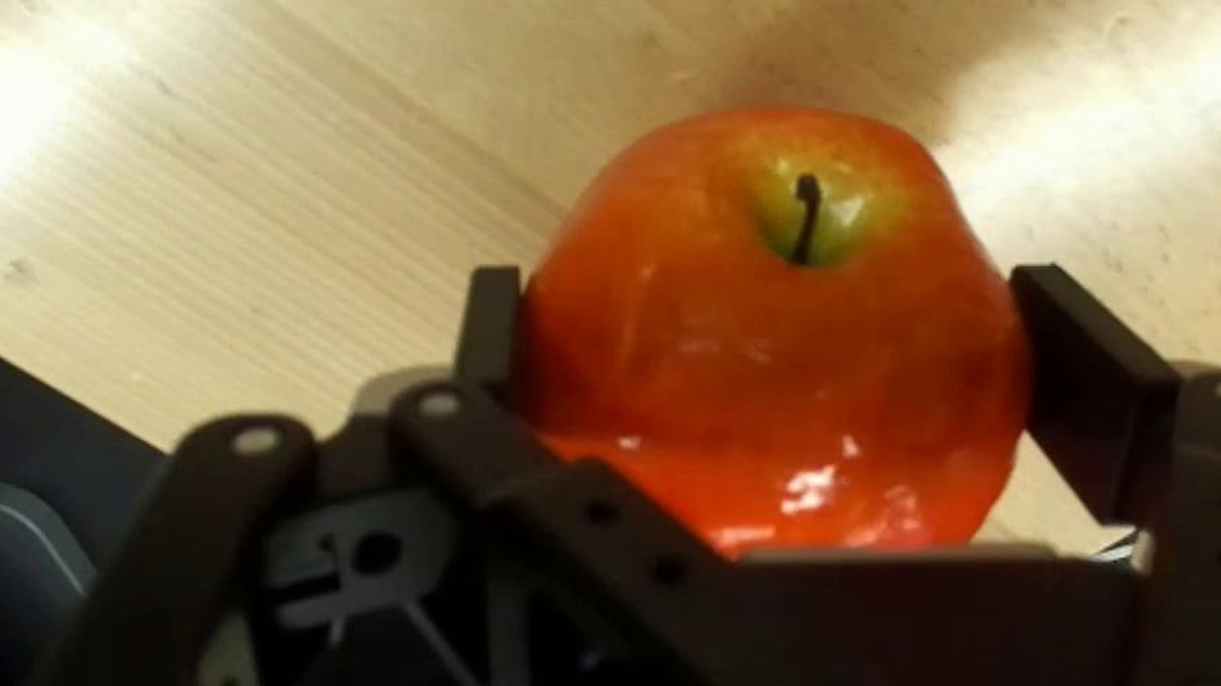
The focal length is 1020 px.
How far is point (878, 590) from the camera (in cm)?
9.0
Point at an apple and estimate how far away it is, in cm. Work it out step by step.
Location: (806, 399)
Edge pixels: (522, 330), (1021, 330)
Size in the image = 1021 - 522 = 499 px
True size: about 6.9 cm
Depth = focal length * true size / size in the image = 1020 * 6.9 / 499 = 14.1 cm
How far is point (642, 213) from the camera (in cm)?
14.0
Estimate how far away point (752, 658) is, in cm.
7.2
